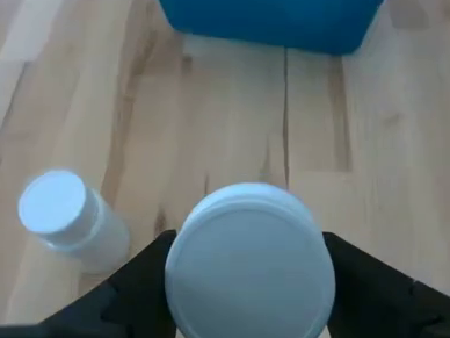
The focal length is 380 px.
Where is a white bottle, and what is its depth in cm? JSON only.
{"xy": [65, 213], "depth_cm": 19.3}
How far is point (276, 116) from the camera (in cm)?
29.0
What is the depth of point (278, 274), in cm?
8.4
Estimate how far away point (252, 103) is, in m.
0.298
